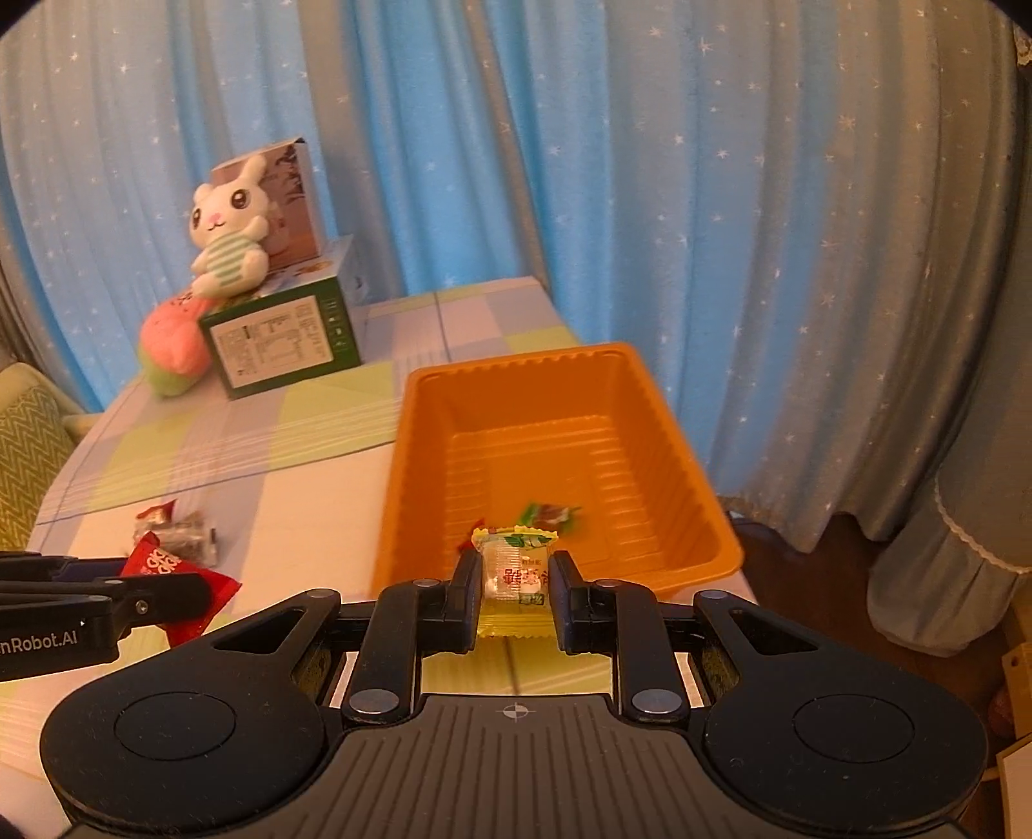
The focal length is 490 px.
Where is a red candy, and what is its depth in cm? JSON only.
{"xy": [148, 557], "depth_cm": 15.7}
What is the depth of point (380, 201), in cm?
72.8
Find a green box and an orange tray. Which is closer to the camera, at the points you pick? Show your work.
Green box: pixel (288, 330), depth ≈ 56.0 cm
Orange tray: pixel (578, 426), depth ≈ 46.6 cm
Depths: 46.6 < 56.0
Closer to the camera: orange tray
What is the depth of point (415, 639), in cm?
7.3
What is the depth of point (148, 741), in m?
0.039
